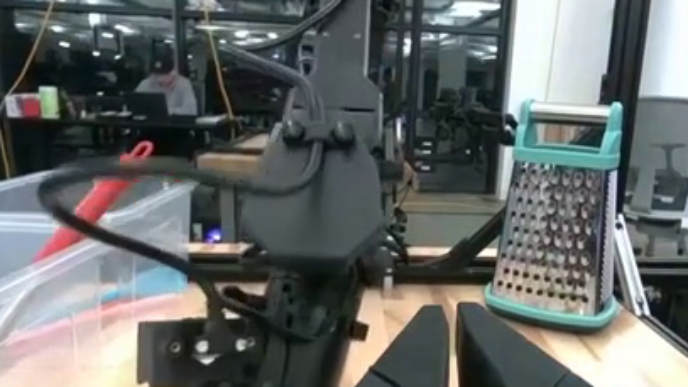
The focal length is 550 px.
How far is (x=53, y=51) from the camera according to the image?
4672mm

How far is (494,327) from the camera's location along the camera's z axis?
0.090 meters

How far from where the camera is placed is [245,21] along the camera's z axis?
15.530 ft

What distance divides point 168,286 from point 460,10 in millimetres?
4658

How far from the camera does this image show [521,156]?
61.7cm

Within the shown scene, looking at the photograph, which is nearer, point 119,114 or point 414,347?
point 414,347

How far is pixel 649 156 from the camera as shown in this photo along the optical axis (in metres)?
2.950

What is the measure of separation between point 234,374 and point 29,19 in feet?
17.069

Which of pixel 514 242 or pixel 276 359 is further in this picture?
pixel 514 242

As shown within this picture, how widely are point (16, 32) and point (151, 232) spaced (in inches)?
193.72

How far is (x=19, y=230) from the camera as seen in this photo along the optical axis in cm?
47.0

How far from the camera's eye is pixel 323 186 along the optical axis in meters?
0.267

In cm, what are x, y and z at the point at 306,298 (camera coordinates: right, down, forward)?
(-1.9, 5.7, 29.7)

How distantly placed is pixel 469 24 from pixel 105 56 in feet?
9.869

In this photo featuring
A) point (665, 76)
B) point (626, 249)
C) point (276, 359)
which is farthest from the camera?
point (665, 76)

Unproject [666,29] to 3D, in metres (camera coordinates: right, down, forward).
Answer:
(2.229, -1.138, 3.617)

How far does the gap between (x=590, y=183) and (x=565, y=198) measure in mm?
32

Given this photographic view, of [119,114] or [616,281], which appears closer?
[616,281]

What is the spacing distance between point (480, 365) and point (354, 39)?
254 mm

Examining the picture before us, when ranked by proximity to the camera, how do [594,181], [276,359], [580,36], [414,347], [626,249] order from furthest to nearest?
[580,36] > [626,249] > [594,181] > [276,359] > [414,347]

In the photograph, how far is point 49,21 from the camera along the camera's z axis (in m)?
4.686

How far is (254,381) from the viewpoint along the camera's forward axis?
0.289 meters

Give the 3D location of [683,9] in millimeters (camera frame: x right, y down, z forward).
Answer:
(2335, -1274, 3594)
